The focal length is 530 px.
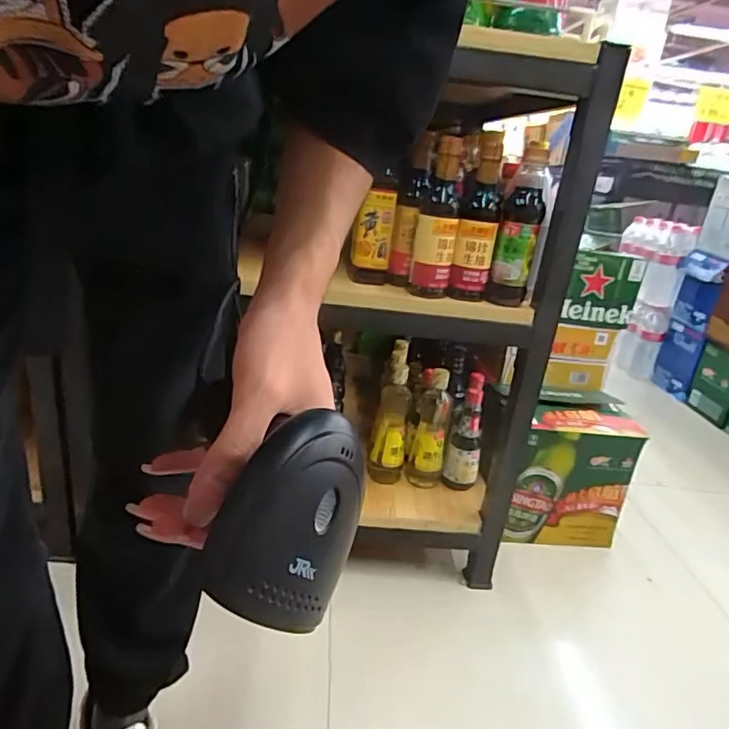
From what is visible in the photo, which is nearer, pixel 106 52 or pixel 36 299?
pixel 106 52

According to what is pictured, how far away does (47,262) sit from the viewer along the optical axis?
1.441 feet

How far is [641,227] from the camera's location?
6.732 ft

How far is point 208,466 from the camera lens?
24.3cm

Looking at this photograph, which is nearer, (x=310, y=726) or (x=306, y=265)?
(x=306, y=265)

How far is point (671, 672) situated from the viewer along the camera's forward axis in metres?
0.986

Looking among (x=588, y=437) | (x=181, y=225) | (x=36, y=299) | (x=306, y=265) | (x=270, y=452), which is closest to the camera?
(x=270, y=452)

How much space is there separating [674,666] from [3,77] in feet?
4.152

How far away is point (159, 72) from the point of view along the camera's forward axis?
0.932ft

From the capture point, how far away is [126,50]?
256 mm

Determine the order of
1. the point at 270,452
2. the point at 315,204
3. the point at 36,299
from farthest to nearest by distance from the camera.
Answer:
the point at 36,299, the point at 315,204, the point at 270,452

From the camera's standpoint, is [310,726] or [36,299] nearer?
[36,299]

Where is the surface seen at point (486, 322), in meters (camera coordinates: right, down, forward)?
(0.206, -0.071, 0.899)

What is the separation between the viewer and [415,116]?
0.375 meters

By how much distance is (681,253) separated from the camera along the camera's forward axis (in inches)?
75.19

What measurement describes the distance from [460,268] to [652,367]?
154.5cm

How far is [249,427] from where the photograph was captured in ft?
0.819

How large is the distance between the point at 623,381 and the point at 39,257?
2124 millimetres

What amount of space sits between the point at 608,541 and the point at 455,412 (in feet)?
1.484

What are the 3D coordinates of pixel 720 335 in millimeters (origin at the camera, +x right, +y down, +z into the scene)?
(1188, -96, 1768)

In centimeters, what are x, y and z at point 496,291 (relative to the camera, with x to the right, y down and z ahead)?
(20.9, -11.5, 83.7)

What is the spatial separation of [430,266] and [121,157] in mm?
484

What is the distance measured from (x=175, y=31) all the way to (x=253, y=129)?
29.4cm
